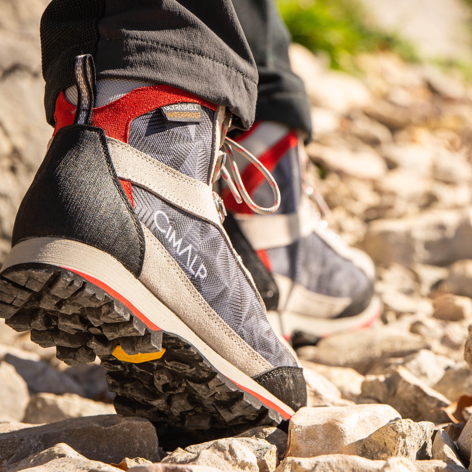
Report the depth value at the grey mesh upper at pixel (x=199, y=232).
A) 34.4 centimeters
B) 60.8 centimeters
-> B
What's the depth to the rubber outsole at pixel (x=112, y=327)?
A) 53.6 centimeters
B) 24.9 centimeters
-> A
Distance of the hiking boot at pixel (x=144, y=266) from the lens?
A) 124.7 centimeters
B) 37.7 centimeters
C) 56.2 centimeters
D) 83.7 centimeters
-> C
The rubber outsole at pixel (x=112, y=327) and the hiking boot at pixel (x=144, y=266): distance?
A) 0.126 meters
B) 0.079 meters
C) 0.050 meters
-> C
